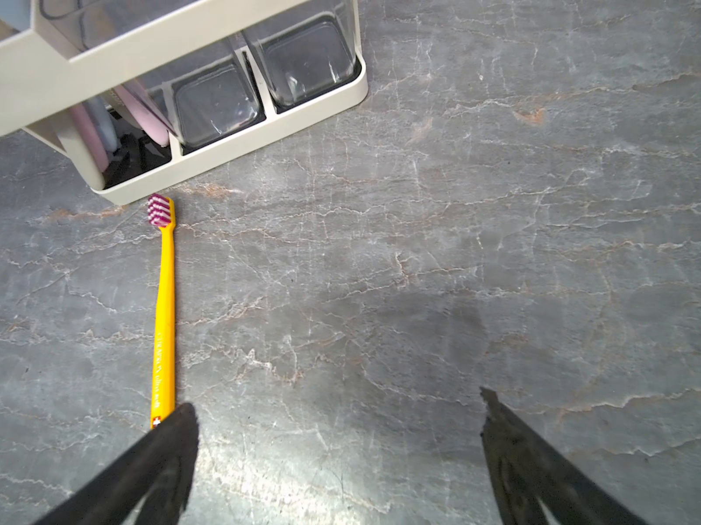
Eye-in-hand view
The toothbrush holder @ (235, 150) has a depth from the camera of 22.4 centimetres.
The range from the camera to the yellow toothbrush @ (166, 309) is 19.7 centimetres.
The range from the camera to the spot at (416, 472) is 16.5 centimetres.
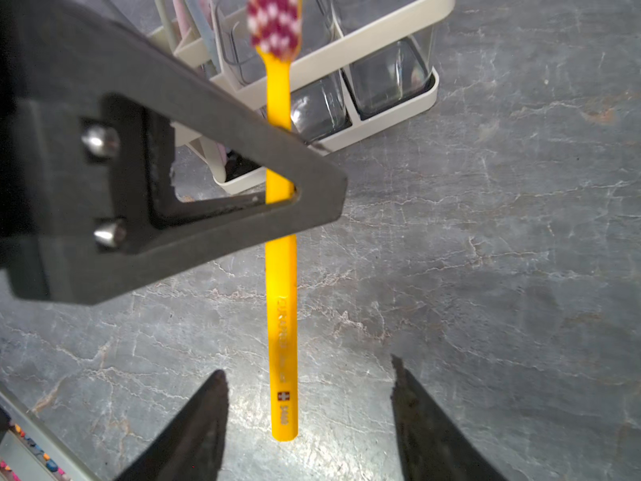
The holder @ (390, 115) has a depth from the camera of 24.5 centimetres.
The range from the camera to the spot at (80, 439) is 24.5 centimetres.
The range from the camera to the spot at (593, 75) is 22.9 centimetres.
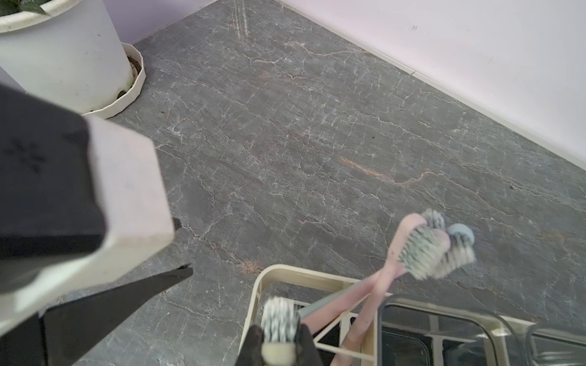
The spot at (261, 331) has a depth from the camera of 9.0 centimetres.
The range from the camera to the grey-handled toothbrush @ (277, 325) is 8.3 centimetres.
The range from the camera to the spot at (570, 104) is 35.1 centimetres.
